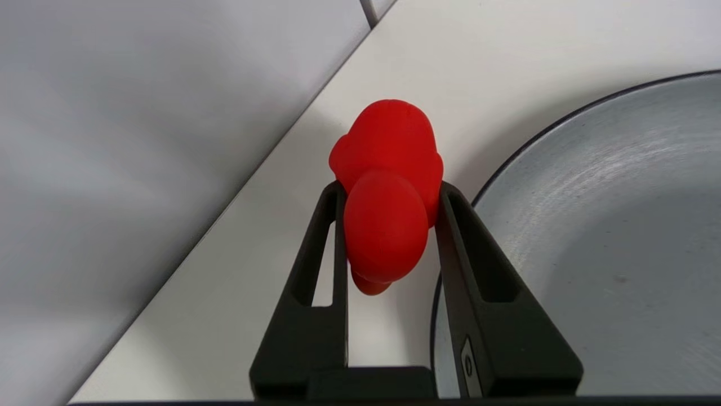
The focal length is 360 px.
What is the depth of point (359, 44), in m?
0.222
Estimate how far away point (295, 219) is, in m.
0.211
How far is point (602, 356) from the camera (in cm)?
15.7
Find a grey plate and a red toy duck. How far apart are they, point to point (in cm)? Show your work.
Grey plate: at (599, 204), depth ≈ 16.2 cm
Red toy duck: at (386, 164), depth ≈ 10.8 cm
Difference in the image plane ≈ 10.0 cm
Depth difference = 16.2 − 10.8 = 5.4 cm
Distance = √(difference in the image plane² + depth difference²) = √(10.0² + 5.4²) = 11.4 cm
